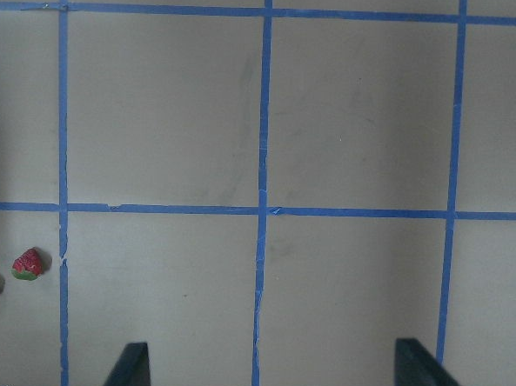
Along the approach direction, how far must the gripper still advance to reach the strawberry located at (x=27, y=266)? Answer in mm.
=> About 306mm.
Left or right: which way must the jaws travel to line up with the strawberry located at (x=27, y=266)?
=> Left.
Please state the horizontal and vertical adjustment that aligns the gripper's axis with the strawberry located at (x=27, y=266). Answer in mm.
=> 263mm to the left, 47mm down.
